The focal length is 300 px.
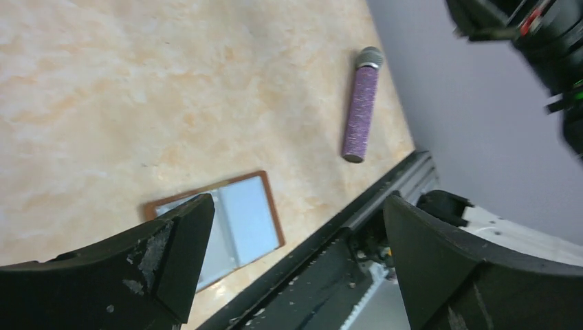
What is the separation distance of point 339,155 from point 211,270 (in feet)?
0.941

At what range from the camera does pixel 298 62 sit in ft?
1.576

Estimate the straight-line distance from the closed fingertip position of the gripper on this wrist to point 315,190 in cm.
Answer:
31.4

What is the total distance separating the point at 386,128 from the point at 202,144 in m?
0.426

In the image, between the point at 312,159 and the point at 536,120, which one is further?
the point at 536,120

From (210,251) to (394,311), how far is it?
0.405 m

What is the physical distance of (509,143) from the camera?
640 mm

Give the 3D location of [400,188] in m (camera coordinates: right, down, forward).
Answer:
(0.224, 0.049, 0.639)

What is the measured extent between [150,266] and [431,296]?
8.8cm

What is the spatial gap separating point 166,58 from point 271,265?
279 millimetres

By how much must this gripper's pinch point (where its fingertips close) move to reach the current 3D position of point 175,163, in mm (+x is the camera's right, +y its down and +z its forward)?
(-130, -21, 171)

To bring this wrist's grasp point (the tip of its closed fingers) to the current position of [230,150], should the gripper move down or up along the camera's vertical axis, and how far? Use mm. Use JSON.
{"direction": "up", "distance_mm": 37}

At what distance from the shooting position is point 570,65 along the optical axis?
0.274 metres

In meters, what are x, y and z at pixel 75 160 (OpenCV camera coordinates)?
(-0.195, -0.004, 0.260)

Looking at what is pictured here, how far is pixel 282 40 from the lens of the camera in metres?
0.462

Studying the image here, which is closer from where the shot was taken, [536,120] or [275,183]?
[275,183]

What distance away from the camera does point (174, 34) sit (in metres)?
0.341

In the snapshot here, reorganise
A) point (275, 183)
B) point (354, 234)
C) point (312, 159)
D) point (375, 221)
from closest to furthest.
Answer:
1. point (275, 183)
2. point (312, 159)
3. point (354, 234)
4. point (375, 221)

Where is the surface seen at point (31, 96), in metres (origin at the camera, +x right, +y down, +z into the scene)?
(-0.222, -0.057, 0.246)

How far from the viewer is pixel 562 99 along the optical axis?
0.976ft

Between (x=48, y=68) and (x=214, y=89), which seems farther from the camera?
(x=214, y=89)

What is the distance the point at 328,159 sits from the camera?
49.3 cm

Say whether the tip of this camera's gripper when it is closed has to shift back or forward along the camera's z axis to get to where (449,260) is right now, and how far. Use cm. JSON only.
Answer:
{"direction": "back", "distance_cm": 6.5}

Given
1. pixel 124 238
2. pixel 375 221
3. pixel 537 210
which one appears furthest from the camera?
pixel 537 210

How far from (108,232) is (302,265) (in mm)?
251

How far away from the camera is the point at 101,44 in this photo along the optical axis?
0.288m

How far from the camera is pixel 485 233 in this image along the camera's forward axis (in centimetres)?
40.9
